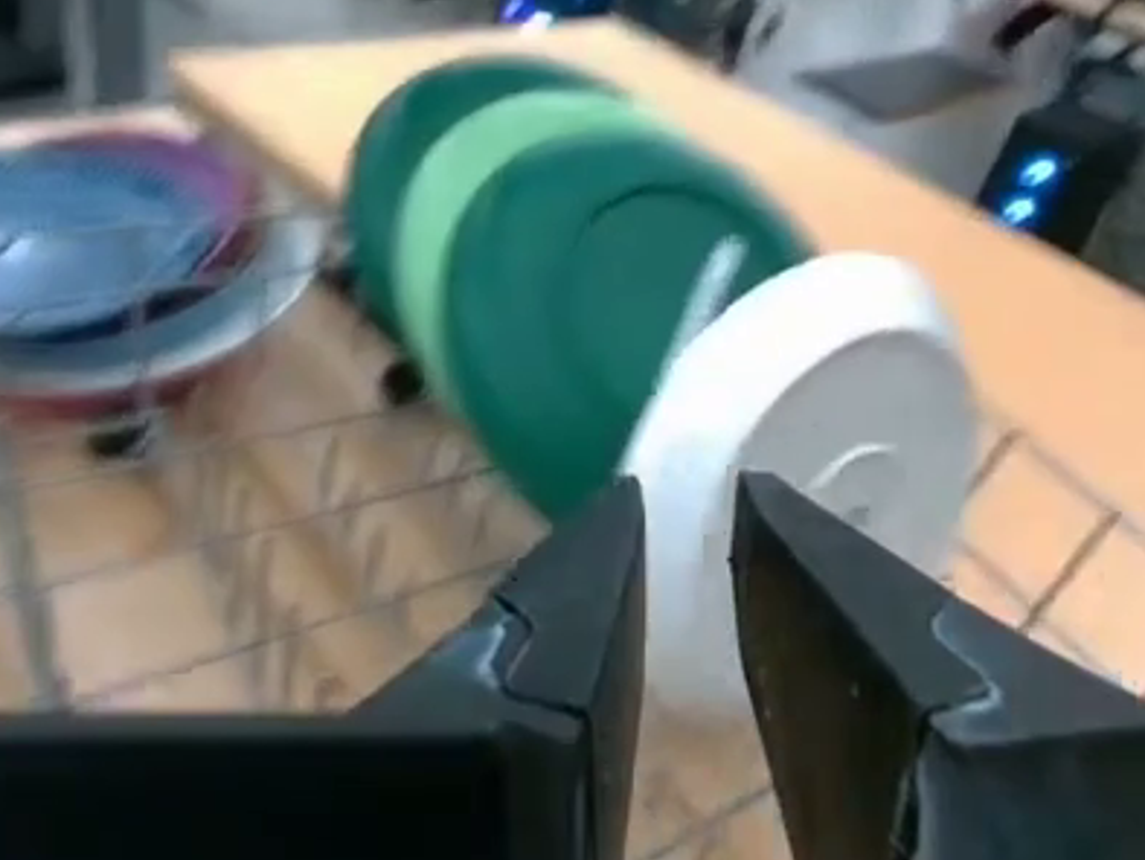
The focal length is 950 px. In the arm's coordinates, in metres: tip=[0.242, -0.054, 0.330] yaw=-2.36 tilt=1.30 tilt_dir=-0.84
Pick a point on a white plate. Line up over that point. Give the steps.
White plate: at (815, 393)
Spot straight below the gripper: below the picture
Error right in the picture ≈ 0.096 m
Error up in the picture ≈ 0.219 m
Picture right, in the arm's axes = (cos(yaw), sin(yaw)) = (cos(-2.36), sin(-2.36)) = (-0.710, -0.704)
Picture up, in the arm's axes = (-sin(yaw), cos(yaw)) = (0.704, -0.710)
Move = error right × picture right + error up × picture up = 0.096 × (-0.710, -0.704) + 0.219 × (0.704, -0.710) = (0.086, -0.223) m
New position = tip + move = (0.242, -0.054) + (0.086, -0.223) = (0.328, -0.277) m
Length of the move = √(0.086² + (-0.223)²) = 0.239 m
Lined up already (within 0.02 m)? 0.239 ≥ 0.02, so no
